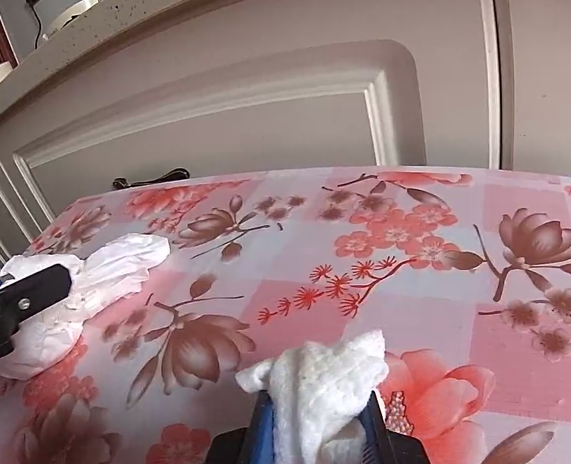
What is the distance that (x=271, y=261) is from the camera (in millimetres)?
227

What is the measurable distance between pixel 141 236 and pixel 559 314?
0.823 feet

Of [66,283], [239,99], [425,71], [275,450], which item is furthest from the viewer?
[239,99]

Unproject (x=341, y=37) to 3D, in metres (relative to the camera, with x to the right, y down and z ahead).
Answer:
(0.038, -0.144, 0.261)

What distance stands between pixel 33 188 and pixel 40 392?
0.50 meters

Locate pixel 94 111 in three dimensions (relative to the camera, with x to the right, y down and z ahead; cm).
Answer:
(-22.0, -14.8, 40.4)

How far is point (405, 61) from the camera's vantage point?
0.837ft

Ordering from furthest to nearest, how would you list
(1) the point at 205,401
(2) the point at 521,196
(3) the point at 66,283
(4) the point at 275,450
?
(2) the point at 521,196 → (3) the point at 66,283 → (1) the point at 205,401 → (4) the point at 275,450

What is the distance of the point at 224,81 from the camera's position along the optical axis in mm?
324

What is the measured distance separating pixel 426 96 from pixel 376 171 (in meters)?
0.07

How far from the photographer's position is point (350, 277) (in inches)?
7.78

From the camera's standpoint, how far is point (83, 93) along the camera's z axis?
0.39 m

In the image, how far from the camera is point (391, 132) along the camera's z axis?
11.70 inches

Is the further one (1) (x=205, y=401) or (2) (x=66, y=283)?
(2) (x=66, y=283)

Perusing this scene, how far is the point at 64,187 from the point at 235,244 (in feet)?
1.38

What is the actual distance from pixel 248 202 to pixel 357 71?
12.9 cm

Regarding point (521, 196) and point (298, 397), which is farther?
point (521, 196)

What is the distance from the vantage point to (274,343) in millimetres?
176

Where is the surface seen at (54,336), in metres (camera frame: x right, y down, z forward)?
(-0.138, 0.055, 0.197)

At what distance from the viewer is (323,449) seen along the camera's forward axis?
0.09 metres

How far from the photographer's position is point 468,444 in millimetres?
111

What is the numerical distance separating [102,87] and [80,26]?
3.33 inches

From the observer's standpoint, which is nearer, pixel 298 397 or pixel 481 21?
pixel 298 397
